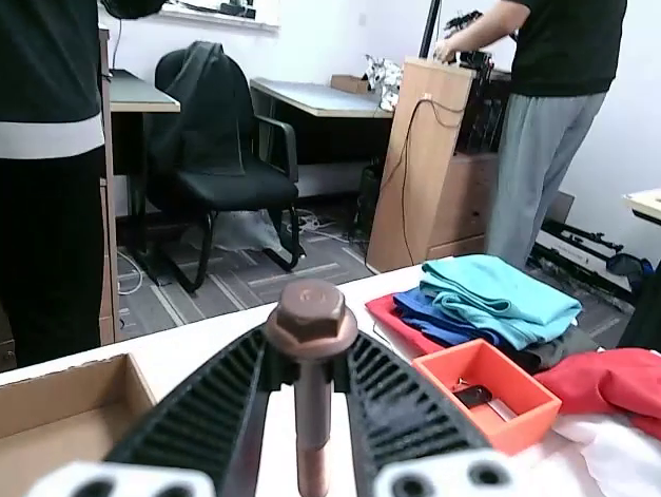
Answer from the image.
I need to know which is nearer the camera, the copper bolt at pixel [310, 312] or point [636, 443].
Answer: The copper bolt at pixel [310, 312]
which is nearer, point [552, 107] or point [53, 288]
Answer: Point [53, 288]
Distance between point [552, 107] and the copper bolt at pixel [310, 312] please
Measure in mm. Roughly is fine.
Answer: ~1607 millimetres
